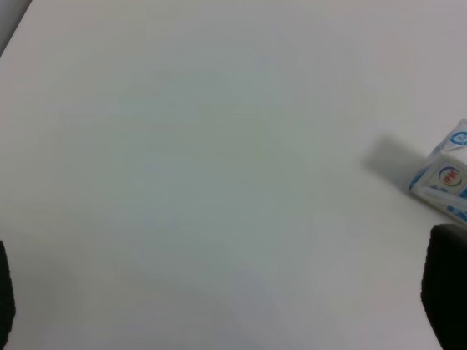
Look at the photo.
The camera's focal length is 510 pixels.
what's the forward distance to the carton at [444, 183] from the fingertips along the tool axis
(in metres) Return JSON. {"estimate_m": 0.232}
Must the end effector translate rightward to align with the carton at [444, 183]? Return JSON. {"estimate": true}
